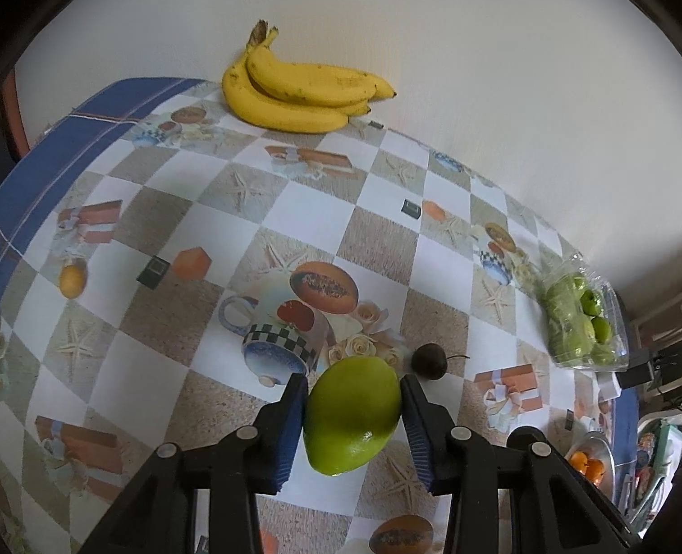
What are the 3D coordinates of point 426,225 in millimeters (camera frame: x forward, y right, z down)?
(272, 87, -54)

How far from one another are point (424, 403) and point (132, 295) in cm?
20.2

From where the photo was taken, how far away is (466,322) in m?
0.23

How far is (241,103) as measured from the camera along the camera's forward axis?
0.872 feet

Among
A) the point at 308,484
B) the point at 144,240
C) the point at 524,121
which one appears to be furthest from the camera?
the point at 524,121

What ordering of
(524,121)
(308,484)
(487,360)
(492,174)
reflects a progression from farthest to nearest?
(492,174), (524,121), (487,360), (308,484)

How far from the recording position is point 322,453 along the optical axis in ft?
0.30

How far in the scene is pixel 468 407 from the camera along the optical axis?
0.624 ft

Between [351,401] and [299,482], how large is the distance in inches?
3.84

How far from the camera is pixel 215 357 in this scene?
16.2 centimetres

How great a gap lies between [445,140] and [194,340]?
397 millimetres

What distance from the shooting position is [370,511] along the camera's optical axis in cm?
13.5

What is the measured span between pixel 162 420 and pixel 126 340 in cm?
6.1

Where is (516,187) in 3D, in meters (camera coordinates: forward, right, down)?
(0.367, 0.279, -0.153)

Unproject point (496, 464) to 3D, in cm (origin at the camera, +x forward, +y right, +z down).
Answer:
(5.4, 4.2, 5.0)

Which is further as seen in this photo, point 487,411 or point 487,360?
point 487,360

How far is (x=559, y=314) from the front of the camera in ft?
0.78

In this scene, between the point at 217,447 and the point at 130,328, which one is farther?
the point at 130,328

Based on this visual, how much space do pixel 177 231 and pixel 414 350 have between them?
21.3 centimetres

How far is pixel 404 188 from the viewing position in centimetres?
29.2

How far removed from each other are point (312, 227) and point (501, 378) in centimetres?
21.8

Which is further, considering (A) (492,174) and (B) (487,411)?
(A) (492,174)

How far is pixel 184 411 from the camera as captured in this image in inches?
5.49
